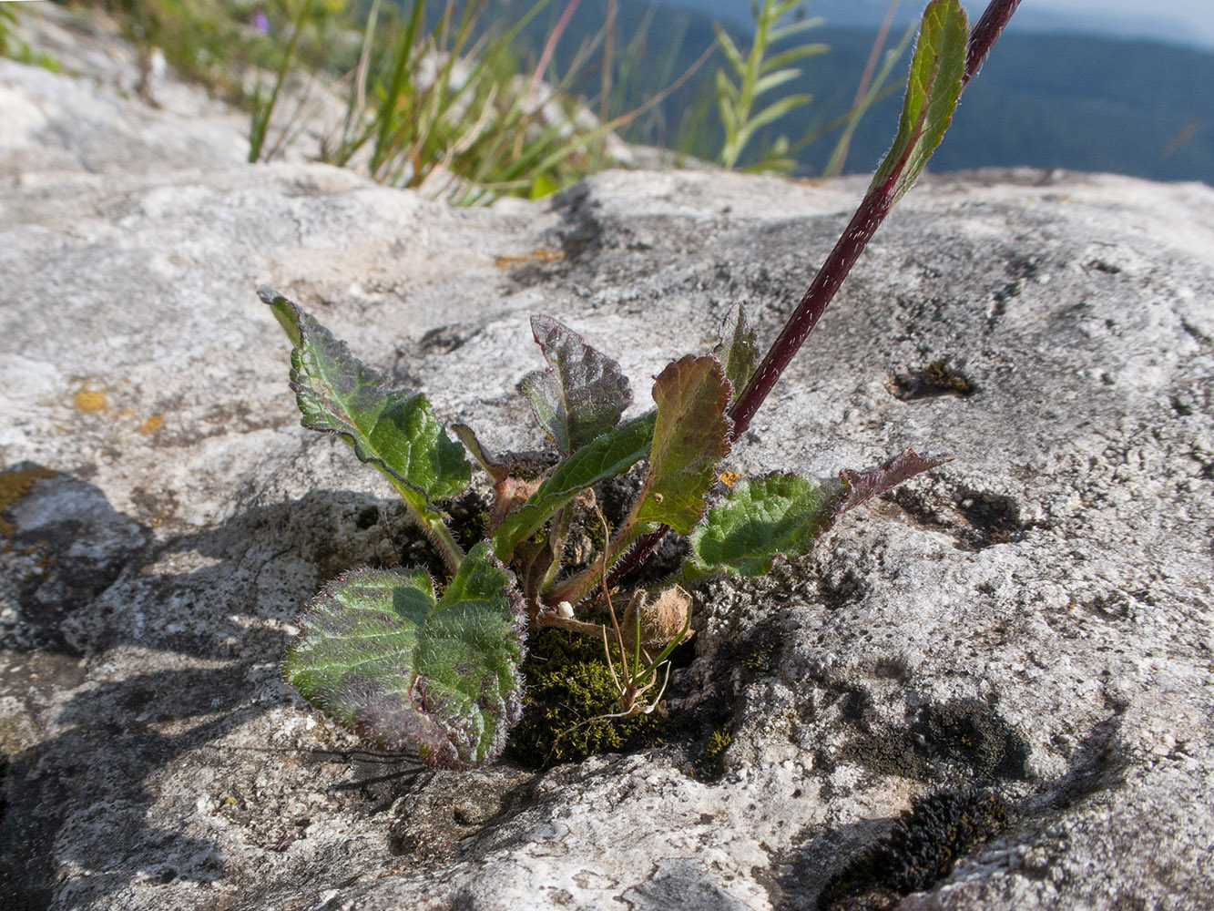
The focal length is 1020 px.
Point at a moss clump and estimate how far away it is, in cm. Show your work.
Pixel: (573, 703)
Edges: (527, 643), (613, 750)
Span in pixels = √((613 − 527)² + (750 − 643)²) = 137 px
True span ≈ 2.1 cm
Distance = focal length × true span / span in pixels = 1020 × 2.1 / 137 = 15.6 cm
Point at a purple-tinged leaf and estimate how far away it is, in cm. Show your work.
Pixel: (416, 659)
Edges: (290, 647), (518, 673)
Span in pixels = √((518 − 290)² + (673 − 647)²) = 229 px
True span ≈ 3.0 cm
Distance = focal length × true span / span in pixels = 1020 × 3.0 / 229 = 13.4 cm
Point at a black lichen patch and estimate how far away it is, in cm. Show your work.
Pixel: (946, 746)
Edges: (844, 751), (1026, 743)
Span in pixels = √((1026 − 844)² + (751 − 743)²) = 182 px
True span ≈ 2.4 cm
Distance = focal length × true span / span in pixels = 1020 × 2.4 / 182 = 13.5 cm
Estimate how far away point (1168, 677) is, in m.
0.133
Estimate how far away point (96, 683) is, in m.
0.164
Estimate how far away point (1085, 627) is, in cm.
14.1
